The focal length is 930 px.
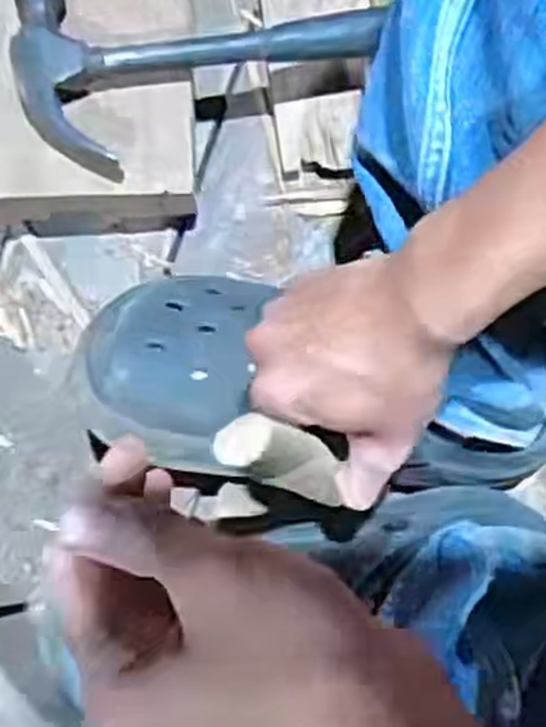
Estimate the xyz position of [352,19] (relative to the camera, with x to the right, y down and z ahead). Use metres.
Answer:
(0.048, -0.210, 0.551)

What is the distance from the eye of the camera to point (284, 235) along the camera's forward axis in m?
0.605

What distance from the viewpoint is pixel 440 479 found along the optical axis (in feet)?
1.757

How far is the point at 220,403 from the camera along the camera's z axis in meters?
0.499

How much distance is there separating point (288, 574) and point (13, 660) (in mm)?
253

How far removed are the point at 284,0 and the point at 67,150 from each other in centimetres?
18.1

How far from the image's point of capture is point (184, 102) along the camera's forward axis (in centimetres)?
57.2

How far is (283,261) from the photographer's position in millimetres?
602

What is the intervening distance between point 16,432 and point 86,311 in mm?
84

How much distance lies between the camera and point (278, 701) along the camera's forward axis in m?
0.248

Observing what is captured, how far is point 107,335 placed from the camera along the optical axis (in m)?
0.499

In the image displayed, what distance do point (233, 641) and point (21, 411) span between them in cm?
37.8

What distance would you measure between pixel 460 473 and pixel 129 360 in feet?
0.643

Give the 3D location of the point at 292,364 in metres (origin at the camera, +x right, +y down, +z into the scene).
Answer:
(0.009, 0.000, 0.389)

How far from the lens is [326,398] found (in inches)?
15.22

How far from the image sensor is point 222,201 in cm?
61.3

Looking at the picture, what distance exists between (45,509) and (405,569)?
0.236 m

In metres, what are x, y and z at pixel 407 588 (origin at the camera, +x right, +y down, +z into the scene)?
(0.064, 0.104, 0.443)
